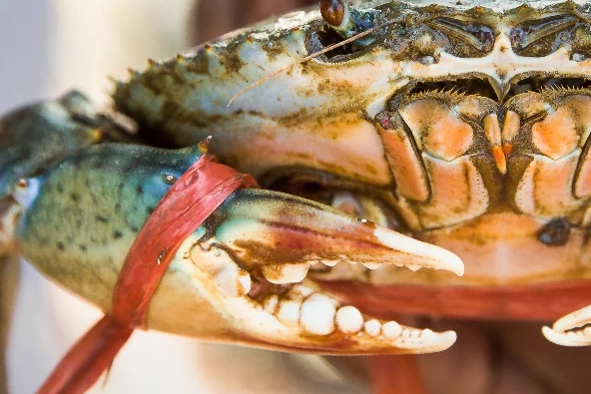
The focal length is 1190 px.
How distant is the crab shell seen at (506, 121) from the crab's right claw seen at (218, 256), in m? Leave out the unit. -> 0.055
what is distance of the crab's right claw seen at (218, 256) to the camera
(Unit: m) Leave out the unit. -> 0.203
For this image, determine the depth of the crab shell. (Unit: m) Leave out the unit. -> 0.204
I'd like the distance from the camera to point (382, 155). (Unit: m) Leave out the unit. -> 0.215
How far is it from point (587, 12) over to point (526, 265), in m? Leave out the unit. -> 0.056
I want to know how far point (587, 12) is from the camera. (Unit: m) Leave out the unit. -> 0.203
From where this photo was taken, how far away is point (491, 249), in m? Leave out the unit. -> 0.229
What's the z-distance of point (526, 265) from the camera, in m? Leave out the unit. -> 0.231
